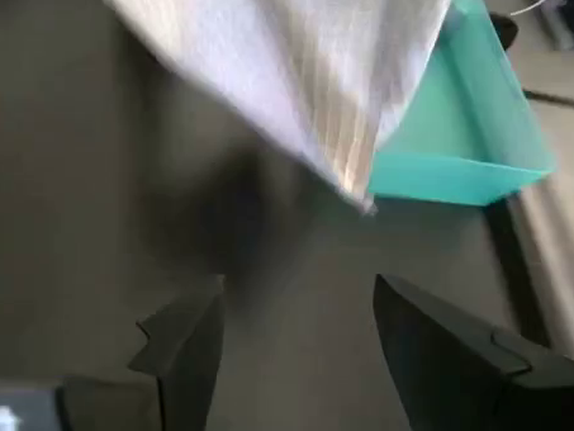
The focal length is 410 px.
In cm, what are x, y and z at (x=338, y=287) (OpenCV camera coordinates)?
(3.9, 5.5, 32.0)

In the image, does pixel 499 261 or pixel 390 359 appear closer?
pixel 390 359

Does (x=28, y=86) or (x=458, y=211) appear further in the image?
(x=458, y=211)

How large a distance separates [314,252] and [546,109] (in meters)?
2.211

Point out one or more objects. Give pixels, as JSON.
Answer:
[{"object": "hanging towel", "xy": [294, 66]}]

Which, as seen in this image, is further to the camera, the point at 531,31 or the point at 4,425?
the point at 531,31

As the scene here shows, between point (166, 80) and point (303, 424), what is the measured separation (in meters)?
0.306

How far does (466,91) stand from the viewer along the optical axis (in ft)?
1.488

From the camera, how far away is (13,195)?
0.280 m

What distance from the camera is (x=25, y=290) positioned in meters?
0.253

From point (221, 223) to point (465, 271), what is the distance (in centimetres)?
21.4

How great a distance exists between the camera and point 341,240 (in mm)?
341

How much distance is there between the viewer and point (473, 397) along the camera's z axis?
2.61 inches

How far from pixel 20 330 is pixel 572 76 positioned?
2772 millimetres

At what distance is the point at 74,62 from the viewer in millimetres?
353

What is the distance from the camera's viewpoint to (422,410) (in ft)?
0.269

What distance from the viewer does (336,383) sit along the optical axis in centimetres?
28.4

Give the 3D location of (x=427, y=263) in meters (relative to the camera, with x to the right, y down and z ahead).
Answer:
(0.118, 0.040, 0.355)
